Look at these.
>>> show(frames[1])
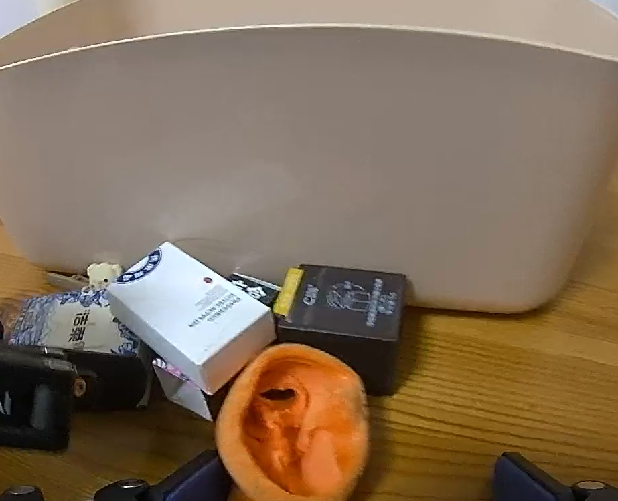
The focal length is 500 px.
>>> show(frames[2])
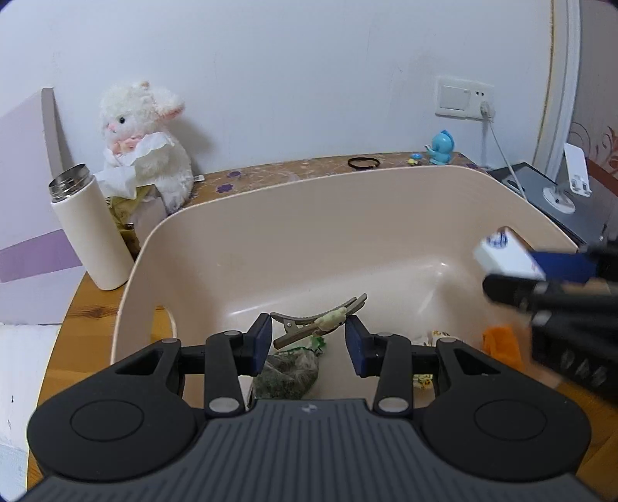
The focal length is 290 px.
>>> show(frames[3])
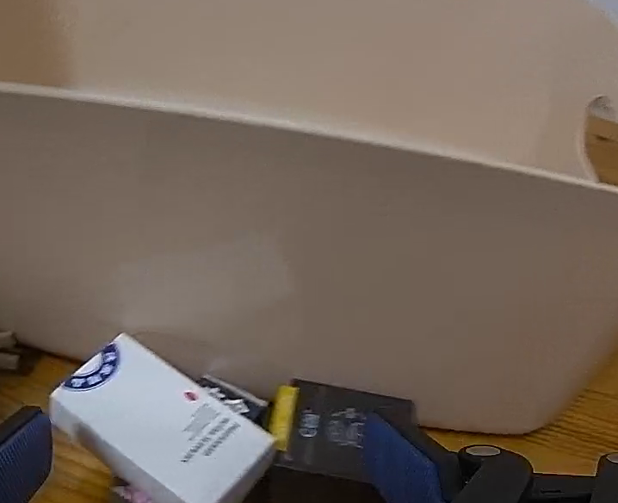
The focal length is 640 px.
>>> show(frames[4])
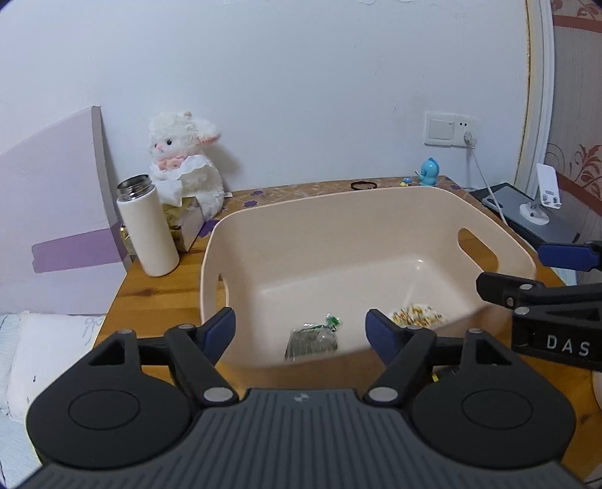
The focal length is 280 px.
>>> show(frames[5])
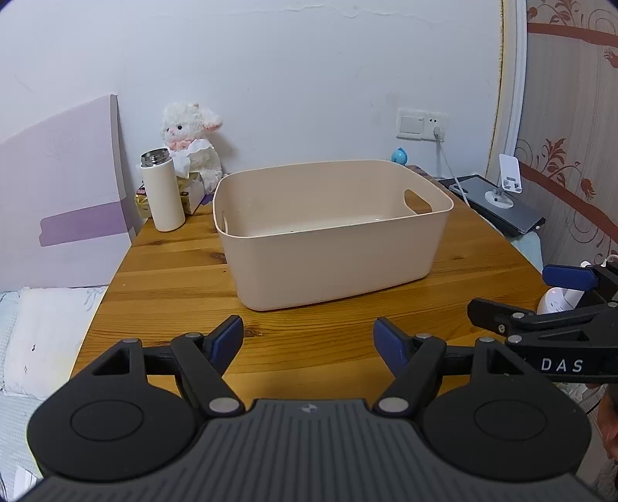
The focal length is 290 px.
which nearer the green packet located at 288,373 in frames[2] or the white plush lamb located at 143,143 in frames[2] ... the green packet
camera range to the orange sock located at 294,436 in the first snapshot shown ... 142mm
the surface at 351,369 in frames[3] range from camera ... 189mm
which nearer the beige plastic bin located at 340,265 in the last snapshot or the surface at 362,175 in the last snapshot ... the beige plastic bin located at 340,265 in the last snapshot
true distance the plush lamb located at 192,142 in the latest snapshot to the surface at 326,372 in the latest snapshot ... 567mm
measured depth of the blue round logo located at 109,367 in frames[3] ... 177mm
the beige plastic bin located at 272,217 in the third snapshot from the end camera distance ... 149mm
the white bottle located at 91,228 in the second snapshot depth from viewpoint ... 251mm
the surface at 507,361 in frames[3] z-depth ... 181mm
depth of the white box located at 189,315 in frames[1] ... 157mm
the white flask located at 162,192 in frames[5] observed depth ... 466mm
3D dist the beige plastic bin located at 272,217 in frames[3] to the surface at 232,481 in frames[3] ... 68mm
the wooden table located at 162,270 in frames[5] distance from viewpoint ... 414mm
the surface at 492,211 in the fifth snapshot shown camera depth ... 669mm
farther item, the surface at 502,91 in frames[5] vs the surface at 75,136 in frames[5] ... the surface at 502,91 in frames[5]
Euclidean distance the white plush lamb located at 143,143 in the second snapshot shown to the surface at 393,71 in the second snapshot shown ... 461mm
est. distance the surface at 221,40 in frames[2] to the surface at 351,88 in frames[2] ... 254mm
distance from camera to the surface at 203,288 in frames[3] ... 171mm
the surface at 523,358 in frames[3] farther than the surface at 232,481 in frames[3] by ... 24mm
